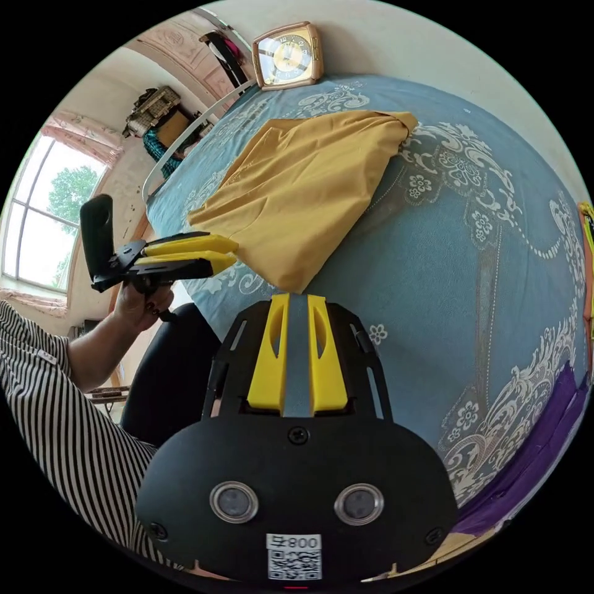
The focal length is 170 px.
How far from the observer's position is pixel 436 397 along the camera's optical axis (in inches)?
7.57

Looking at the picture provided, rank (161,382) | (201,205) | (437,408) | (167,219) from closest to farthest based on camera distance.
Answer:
1. (437,408)
2. (161,382)
3. (201,205)
4. (167,219)

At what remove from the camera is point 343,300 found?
0.272 meters

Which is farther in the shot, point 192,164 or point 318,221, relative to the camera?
point 192,164

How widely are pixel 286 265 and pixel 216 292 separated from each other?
198 millimetres

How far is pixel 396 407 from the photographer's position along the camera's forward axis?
0.213 metres

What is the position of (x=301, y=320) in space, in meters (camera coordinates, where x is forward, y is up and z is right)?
(0.291, -0.028, 0.001)

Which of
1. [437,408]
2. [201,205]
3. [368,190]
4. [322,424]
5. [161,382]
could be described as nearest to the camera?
[322,424]

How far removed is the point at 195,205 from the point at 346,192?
53.5cm

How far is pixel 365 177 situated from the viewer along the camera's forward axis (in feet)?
0.770

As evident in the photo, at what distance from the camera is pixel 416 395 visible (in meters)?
0.206

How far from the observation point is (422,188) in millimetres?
242

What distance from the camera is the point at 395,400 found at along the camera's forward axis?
21.5 centimetres

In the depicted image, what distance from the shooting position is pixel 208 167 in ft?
1.742

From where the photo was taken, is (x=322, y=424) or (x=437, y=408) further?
(x=437, y=408)

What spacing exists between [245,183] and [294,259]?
0.275 metres

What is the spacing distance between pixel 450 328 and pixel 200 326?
1.691 feet

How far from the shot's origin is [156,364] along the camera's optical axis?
0.315 meters

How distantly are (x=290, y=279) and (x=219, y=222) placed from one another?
24.8cm

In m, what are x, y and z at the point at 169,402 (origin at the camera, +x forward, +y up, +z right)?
(0.308, -0.238, -0.316)

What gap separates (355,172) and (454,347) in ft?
1.054

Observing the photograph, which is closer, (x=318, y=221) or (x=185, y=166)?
(x=318, y=221)

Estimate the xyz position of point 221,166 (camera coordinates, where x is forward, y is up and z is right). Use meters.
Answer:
(0.495, 0.513, -0.297)
